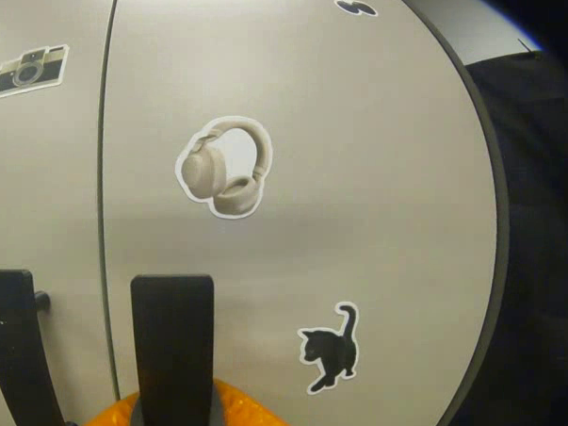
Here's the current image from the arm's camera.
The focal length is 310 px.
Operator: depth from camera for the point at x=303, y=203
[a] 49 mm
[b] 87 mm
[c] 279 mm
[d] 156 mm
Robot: d
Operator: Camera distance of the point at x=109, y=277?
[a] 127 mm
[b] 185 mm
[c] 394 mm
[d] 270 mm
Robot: a
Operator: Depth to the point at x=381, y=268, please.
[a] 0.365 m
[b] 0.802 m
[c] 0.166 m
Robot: c
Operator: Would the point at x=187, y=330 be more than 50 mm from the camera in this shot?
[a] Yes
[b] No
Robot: a
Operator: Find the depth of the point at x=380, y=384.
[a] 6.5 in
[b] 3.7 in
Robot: a
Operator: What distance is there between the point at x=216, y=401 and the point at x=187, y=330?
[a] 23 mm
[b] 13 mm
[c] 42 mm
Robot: c
